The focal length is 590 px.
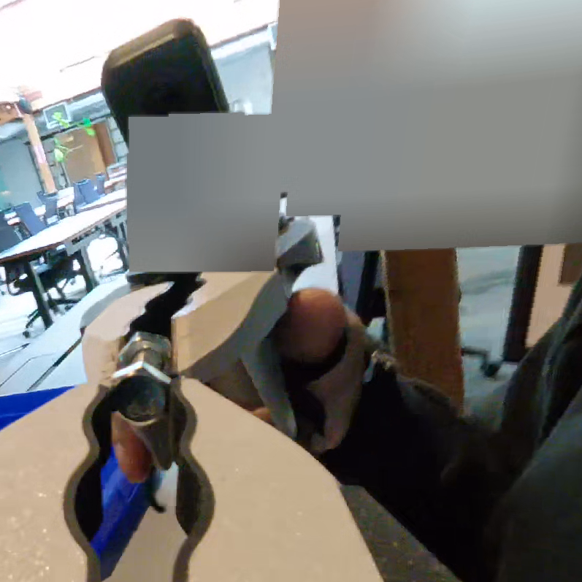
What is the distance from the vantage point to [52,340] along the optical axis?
1.380m

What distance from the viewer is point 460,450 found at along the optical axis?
1.079ft

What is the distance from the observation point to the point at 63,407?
0.108m

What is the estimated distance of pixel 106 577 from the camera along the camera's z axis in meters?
0.450
